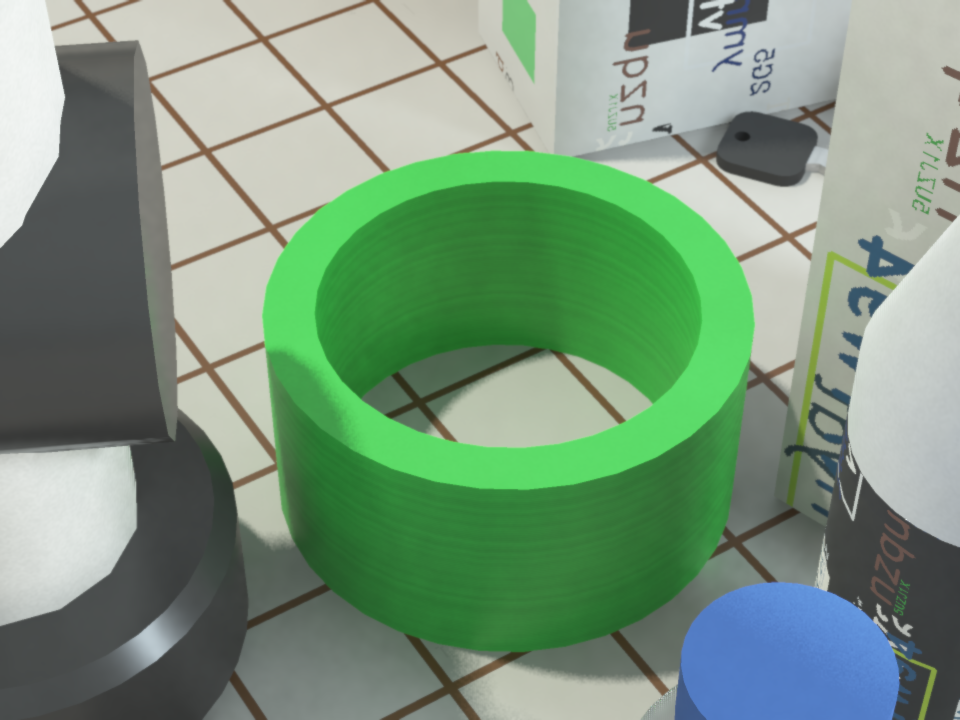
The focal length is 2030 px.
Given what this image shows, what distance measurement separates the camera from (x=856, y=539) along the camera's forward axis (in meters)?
0.321

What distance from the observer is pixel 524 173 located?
16.81 inches

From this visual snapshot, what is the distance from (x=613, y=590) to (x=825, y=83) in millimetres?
182

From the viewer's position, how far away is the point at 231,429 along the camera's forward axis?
440 millimetres

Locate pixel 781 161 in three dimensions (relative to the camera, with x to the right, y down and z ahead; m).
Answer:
(0.074, -0.049, 0.500)

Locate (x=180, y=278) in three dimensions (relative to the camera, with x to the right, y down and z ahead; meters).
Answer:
(-0.070, -0.019, 0.475)

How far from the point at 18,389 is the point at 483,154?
0.150 meters

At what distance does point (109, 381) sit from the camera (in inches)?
12.17

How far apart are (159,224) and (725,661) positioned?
4.98 inches

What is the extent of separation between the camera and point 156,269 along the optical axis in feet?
1.074

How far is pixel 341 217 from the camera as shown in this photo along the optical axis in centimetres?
41.7

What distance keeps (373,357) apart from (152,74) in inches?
5.14

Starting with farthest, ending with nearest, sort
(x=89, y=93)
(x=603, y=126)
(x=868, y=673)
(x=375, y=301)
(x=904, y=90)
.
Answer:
(x=603, y=126) → (x=375, y=301) → (x=904, y=90) → (x=89, y=93) → (x=868, y=673)

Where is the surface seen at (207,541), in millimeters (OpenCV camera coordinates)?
(-50, 33, 372)

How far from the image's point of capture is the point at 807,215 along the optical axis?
0.491m

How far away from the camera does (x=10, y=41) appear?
0.278 meters

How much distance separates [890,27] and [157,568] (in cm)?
16.0

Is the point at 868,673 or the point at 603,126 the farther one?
the point at 603,126

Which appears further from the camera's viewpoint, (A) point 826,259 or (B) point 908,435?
(A) point 826,259

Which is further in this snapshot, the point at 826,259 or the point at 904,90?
the point at 826,259

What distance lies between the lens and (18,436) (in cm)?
31.8

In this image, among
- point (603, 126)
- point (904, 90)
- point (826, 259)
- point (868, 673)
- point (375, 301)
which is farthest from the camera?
point (603, 126)

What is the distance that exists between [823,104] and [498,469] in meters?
0.196
